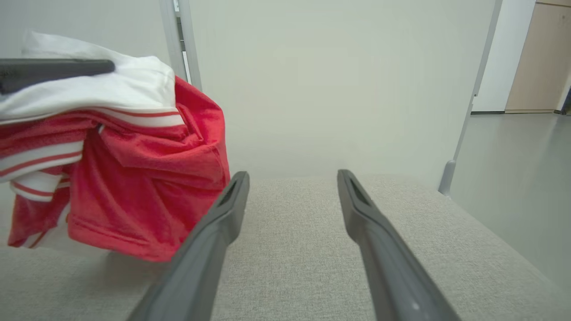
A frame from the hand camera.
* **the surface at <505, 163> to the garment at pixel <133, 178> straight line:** 186.4cm
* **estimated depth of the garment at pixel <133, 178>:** 19.8cm
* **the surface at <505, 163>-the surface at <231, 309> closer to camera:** The surface at <231, 309>
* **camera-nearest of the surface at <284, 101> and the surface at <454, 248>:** The surface at <454, 248>
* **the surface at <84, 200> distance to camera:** 18.3cm
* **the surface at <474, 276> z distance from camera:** 25.6cm
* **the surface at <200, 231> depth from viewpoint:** 7.5cm
